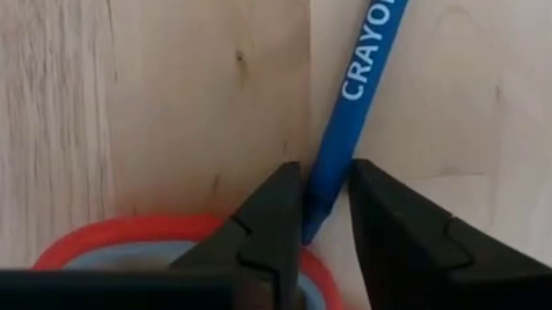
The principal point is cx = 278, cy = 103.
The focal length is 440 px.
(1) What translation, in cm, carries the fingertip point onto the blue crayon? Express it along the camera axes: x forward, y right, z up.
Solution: (-2.3, 0.7, 3.0)
